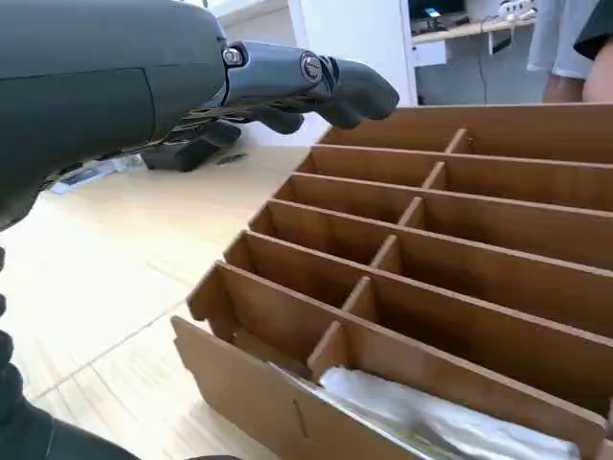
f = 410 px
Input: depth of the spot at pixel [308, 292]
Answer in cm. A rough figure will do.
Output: 23 centimetres or so.
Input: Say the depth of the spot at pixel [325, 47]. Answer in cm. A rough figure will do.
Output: 43 centimetres or so.
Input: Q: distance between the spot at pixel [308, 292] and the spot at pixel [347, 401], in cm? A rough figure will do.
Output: 8 centimetres or so.
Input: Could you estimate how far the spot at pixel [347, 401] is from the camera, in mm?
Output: It's roughly 162 millimetres from the lens.
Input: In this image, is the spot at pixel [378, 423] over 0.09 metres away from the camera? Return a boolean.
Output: true
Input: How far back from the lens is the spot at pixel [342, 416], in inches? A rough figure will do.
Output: It's about 6 inches away.
